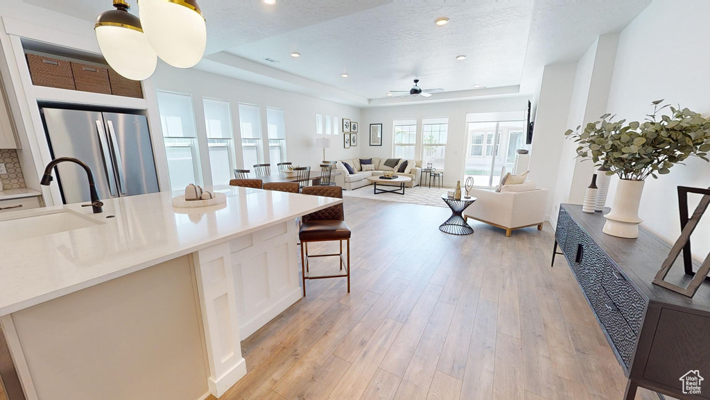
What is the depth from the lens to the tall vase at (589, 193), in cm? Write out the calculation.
Edges: (594, 173), (587, 213)
Physical span parallel to the image plane: about 36.5 cm
Span in the image = sqrt((594 - 587)^2 + (213 - 173)^2) = 41 px
Focal length: about 260 px
Depth = focal length * physical span / span in the image = 260 * 36.5 / 41 = 231.5 cm
